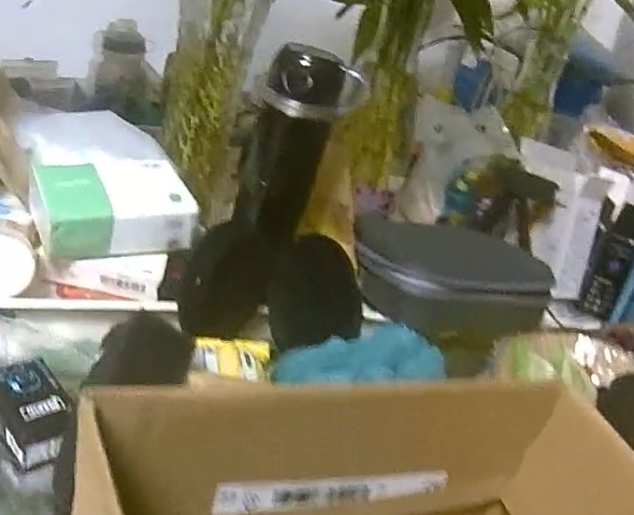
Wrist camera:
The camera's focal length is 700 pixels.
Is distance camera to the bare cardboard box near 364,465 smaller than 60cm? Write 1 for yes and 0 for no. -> 1
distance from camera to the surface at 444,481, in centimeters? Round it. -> Looks like 35cm.
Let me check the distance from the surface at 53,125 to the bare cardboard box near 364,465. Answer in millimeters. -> About 528mm, straight-line.
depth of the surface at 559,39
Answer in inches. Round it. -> It's roughly 35in from the lens.
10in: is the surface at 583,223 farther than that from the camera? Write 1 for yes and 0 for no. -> 1
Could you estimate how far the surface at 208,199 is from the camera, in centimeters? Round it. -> Roughly 72cm.
